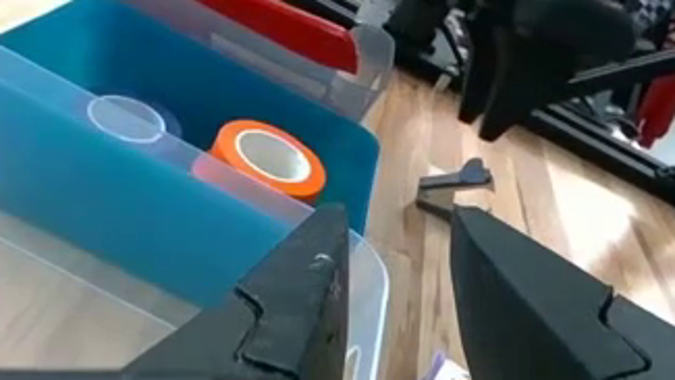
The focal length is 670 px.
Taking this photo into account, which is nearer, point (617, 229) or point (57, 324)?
point (57, 324)

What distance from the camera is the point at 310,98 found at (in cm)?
39.6

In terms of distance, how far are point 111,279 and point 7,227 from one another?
0.053m

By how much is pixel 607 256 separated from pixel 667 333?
54.8 centimetres

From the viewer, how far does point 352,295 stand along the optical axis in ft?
0.854

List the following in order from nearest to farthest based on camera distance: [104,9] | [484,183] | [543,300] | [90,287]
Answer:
[543,300]
[90,287]
[104,9]
[484,183]

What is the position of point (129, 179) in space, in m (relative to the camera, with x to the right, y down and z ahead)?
(-0.088, -0.005, 0.284)

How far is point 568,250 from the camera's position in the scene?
553mm

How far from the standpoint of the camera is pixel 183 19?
388 mm

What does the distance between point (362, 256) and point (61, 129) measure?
134 millimetres

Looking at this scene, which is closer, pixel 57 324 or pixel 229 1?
pixel 57 324

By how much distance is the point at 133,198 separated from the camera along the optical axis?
0.290m

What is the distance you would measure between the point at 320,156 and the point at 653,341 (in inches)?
13.19

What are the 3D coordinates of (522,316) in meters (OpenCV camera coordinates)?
(0.020, 0.014, 0.075)

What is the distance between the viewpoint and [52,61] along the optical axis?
0.362 m

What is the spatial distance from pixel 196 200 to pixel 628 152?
660 millimetres

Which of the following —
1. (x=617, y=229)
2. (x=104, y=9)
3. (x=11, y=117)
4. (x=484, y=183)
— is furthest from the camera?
(x=617, y=229)

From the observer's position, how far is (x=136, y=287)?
312mm

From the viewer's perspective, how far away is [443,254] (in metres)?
0.464

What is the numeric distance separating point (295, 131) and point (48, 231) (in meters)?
0.145

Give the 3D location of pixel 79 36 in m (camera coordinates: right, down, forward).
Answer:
(-0.146, -0.087, 0.374)

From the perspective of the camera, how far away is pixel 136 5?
389 mm

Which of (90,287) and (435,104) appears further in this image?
(435,104)
